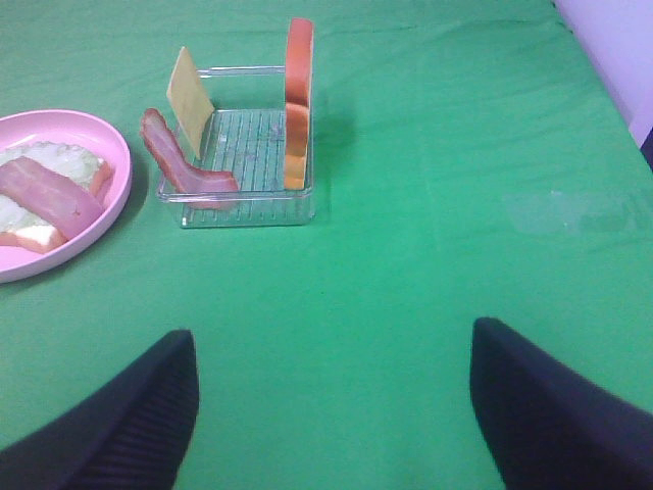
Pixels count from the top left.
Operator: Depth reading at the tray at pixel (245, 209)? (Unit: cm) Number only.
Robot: 45.8
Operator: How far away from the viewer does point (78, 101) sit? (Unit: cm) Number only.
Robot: 59.4
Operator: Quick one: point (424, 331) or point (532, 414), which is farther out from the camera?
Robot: point (424, 331)
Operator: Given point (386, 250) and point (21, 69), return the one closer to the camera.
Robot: point (386, 250)
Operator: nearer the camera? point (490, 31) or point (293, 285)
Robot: point (293, 285)
